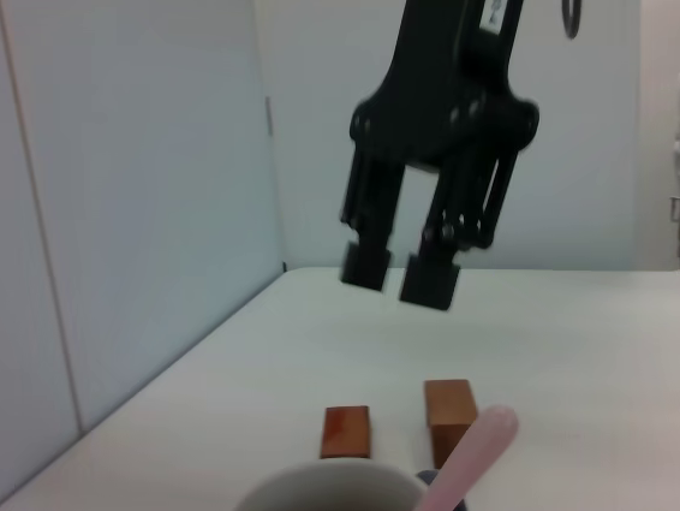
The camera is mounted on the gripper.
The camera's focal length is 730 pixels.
| distance between the surface at (x=226, y=82) and the surface at (x=634, y=162) (inches) | 17 |
| closer: the surface at (x=188, y=42) or the surface at (x=105, y=510) | surface at (x=105, y=510) |
| the surface at (x=588, y=77) depth (from camera) (inches) | 30 |
| farther from viewpoint the surface at (x=634, y=162) vs the surface at (x=375, y=510) | surface at (x=634, y=162) |
| distance between the surface at (x=105, y=510) and the surface at (x=588, y=77) (inches) | 24 |
| real distance the surface at (x=375, y=510) to the surface at (x=188, y=42) (inches) | 20 |
